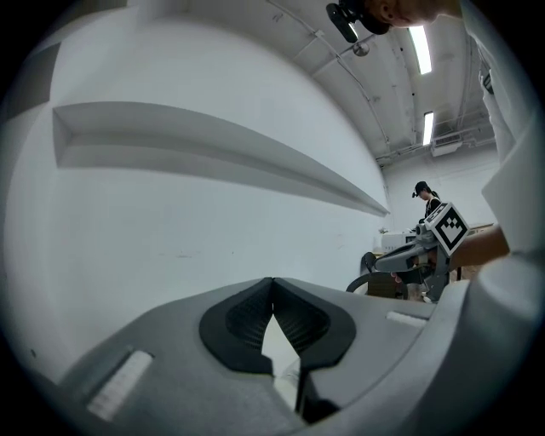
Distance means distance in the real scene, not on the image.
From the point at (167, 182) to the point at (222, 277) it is 15.8 inches.
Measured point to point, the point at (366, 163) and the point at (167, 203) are 98.4 inches apart.
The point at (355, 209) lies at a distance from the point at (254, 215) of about 53.2 inches.
